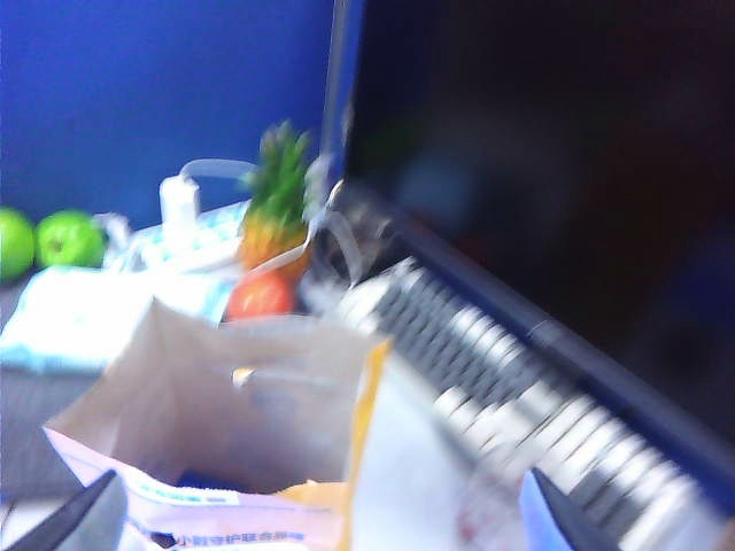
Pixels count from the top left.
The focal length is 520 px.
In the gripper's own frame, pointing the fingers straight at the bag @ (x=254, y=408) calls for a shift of 81 mm left and 196 mm down.
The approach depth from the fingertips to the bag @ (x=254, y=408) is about 205 mm.
